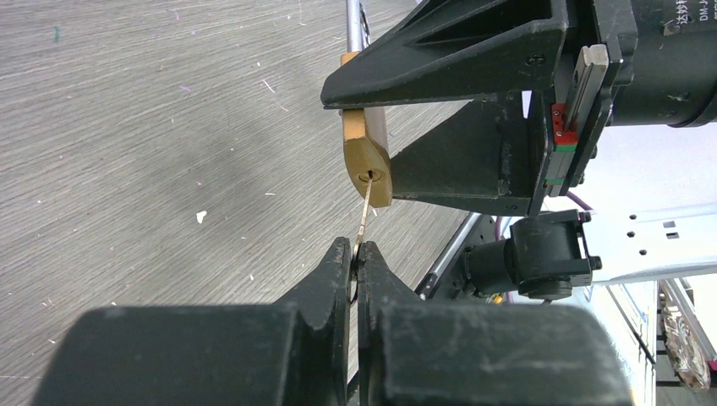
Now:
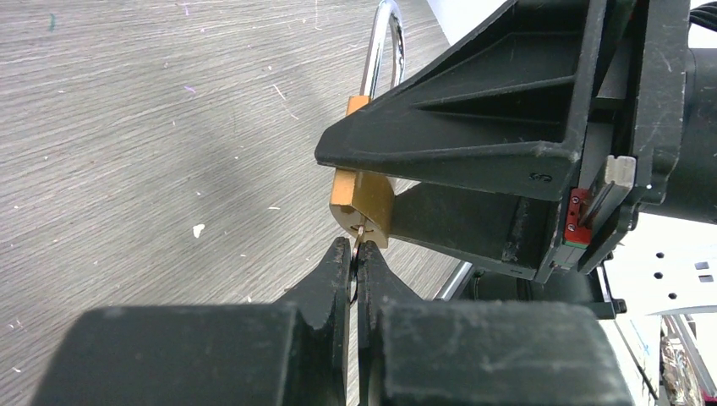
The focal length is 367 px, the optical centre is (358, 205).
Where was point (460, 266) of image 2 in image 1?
[451, 243]
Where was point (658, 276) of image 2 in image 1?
[630, 235]
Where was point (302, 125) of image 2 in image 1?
[292, 116]
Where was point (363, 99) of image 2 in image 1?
moved
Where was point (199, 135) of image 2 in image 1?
[196, 130]
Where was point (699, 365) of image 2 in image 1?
[698, 331]
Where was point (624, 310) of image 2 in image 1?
[599, 266]
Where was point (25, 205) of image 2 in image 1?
[47, 200]
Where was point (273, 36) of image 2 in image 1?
[260, 34]
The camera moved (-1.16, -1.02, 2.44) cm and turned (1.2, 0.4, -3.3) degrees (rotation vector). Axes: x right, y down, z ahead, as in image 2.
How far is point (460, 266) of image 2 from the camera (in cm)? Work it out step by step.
Match in image 1: (451, 243)
Lens distortion: small
Without the rotation = (451, 243) rotated by (-1.2, -0.4, 3.3) degrees = (446, 256)
Disparity in x = 446 − 460 = -14 px
Pixels from centre = 446 − 358 = 88 px
Depth = (focal length × move right − pixels from centre × move ahead) / disparity = (367 × (-1.16) − 88 × 2.44) / (-14) = (-425.72 − 214.72) / (-14) = -640.44 / (-14) = 45.7 cm
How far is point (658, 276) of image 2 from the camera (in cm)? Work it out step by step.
Match in image 1: (630, 235)
Lens distortion: small
Without the rotation = (630, 235) rotated by (-1.2, -0.4, 3.3) degrees = (624, 258)
Disparity in x = 624 − 658 = -34 px
Pixels from centre = 624 − 358 = 266 px
Depth = (focal length × move right − pixels from centre × move ahead) / disparity = (367 × (-1.16) − 266 × 2.44) / (-34) = (-425.72 − 649.04) / (-34) = -1074.76 / (-34) = 31.6 cm
